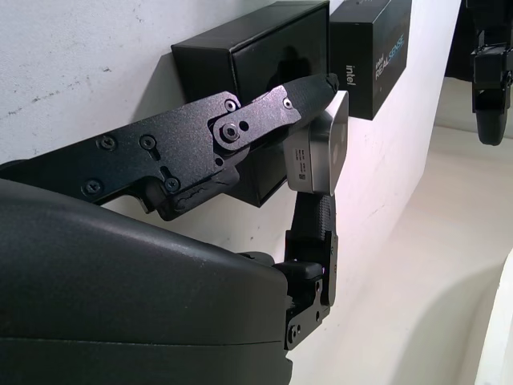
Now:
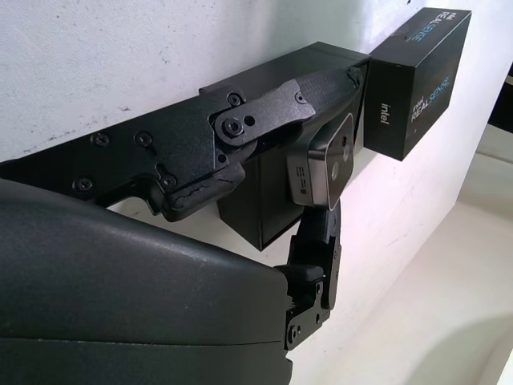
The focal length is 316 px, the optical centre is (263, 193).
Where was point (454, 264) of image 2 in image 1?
[432, 231]
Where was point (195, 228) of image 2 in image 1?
hidden
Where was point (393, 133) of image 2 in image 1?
[361, 93]
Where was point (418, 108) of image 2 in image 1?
[380, 66]
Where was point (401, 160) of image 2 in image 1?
[371, 119]
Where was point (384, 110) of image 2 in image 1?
[349, 71]
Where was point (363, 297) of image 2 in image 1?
[354, 270]
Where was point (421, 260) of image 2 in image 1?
[401, 232]
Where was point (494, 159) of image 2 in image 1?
[452, 129]
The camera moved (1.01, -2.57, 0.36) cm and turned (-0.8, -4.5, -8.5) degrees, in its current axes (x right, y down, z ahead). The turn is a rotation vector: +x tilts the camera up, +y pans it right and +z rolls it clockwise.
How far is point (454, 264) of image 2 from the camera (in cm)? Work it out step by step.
Same point in image 1: (432, 231)
Lens distortion: small
With the camera's turn undone = (432, 231) rotated by (0.8, 4.5, 8.5) degrees = (457, 256)
Parallax in y = 256 - 264 = -8 px, too small to triangulate
Depth by eye: about 99.8 cm
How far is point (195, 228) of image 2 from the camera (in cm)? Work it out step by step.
Same point in image 1: hidden, so can't triangulate
Depth by eye: about 18.5 cm
